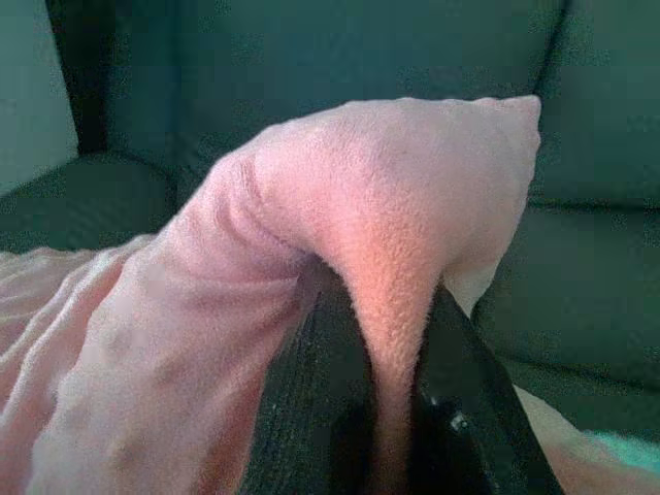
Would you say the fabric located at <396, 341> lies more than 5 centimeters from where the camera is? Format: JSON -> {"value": true}
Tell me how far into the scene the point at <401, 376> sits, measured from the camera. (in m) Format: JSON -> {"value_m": 0.063}
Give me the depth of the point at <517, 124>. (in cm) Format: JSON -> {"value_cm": 13.0}
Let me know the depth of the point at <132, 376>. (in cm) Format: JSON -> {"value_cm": 9.9}
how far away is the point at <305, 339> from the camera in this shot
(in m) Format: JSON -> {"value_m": 0.064}
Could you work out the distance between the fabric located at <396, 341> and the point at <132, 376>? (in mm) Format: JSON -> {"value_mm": 70}
